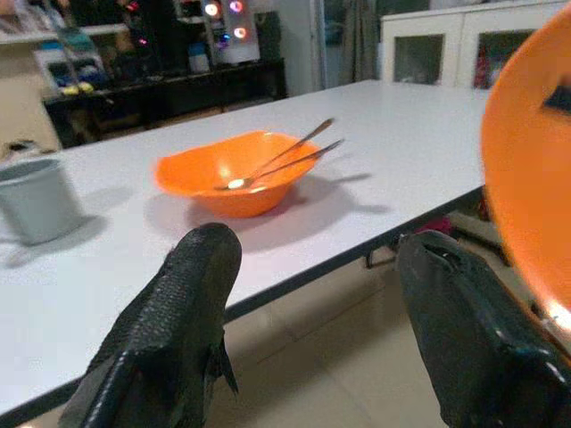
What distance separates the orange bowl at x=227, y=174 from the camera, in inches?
approximately 19.0 inches
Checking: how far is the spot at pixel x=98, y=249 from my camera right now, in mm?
approximately 381 millimetres
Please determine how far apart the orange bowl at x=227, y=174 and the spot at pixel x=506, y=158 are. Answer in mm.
approximately 342 millimetres
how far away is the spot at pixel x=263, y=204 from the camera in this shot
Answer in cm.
approximately 39.8 centimetres
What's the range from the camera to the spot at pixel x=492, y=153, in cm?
approximately 21.5 centimetres
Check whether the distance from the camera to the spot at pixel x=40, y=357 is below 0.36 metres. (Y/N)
Y
